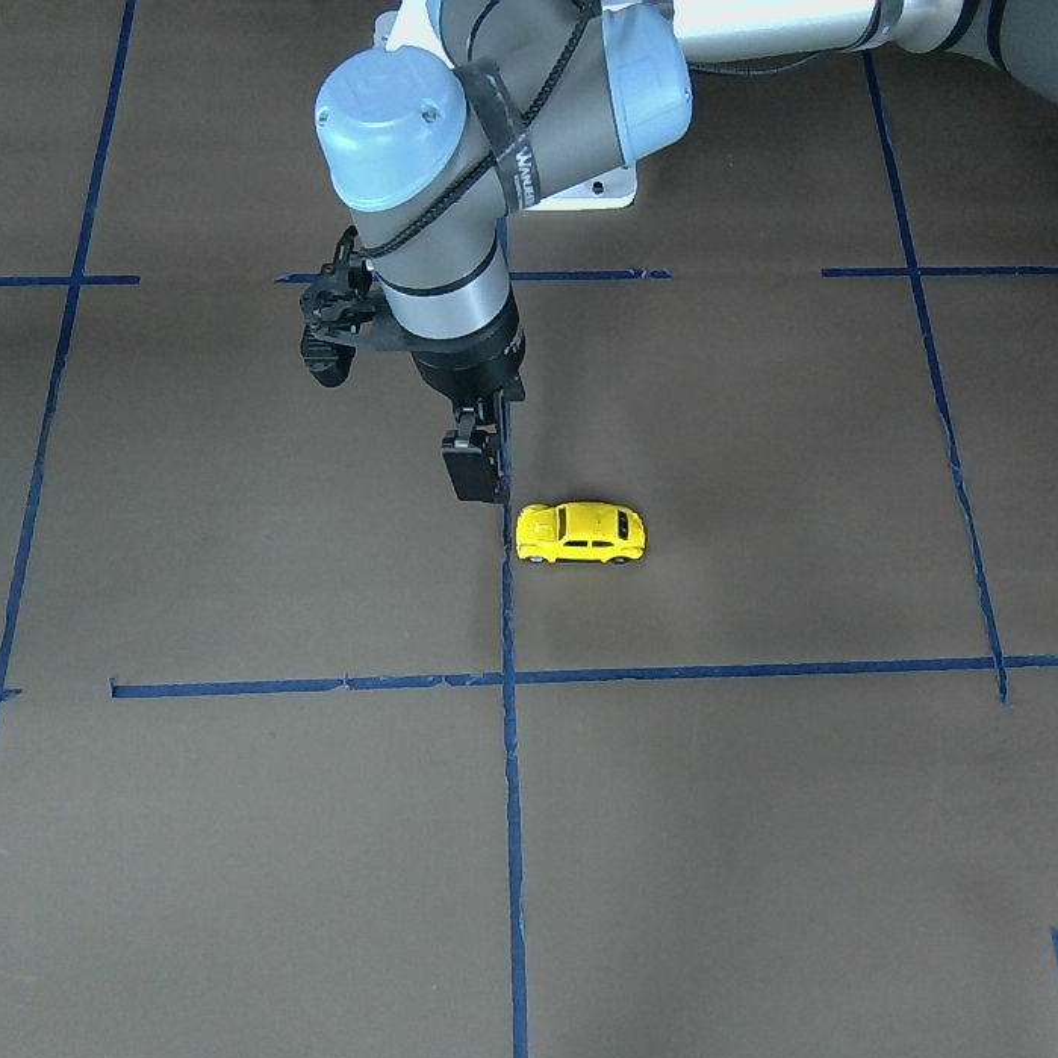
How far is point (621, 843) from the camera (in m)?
0.784
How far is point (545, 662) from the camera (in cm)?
84.0
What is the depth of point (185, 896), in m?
0.755
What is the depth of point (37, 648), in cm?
82.6
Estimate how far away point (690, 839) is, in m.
0.785
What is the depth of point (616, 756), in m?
0.811
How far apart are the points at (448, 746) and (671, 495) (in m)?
0.288
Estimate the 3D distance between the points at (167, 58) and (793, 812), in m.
0.968
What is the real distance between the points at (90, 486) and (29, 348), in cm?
15.7
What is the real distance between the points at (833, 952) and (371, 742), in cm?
37.7
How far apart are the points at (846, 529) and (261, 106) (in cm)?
72.6
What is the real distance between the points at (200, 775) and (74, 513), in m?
0.259
